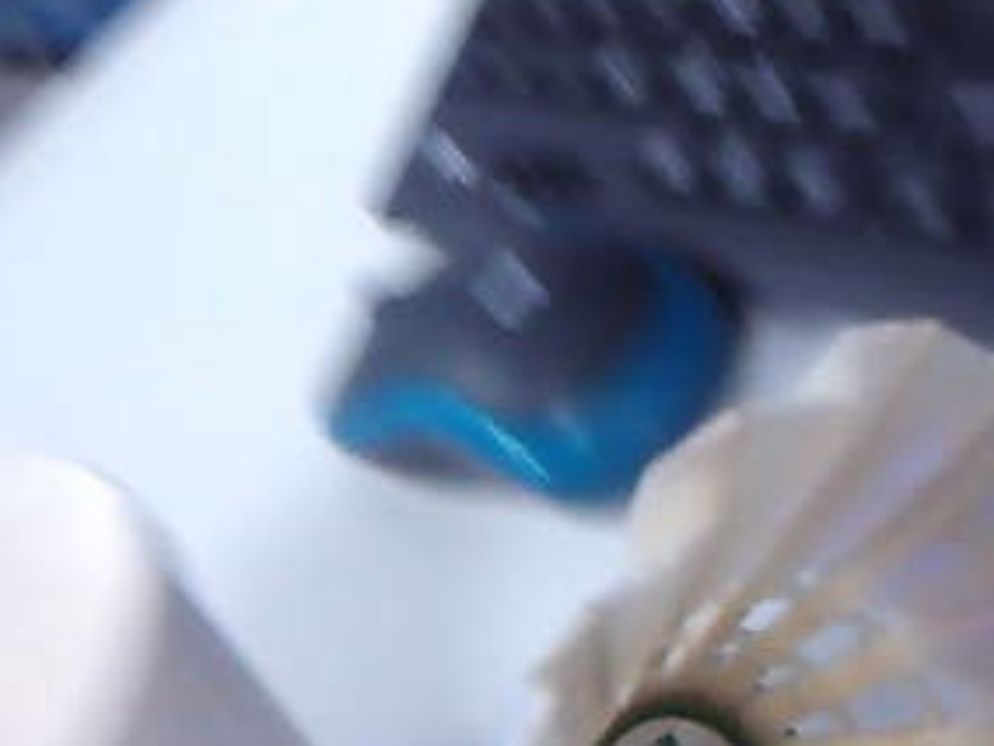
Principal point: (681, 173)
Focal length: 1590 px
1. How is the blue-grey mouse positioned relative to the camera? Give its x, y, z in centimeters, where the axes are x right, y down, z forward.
-2.5, 3.4, 29.5
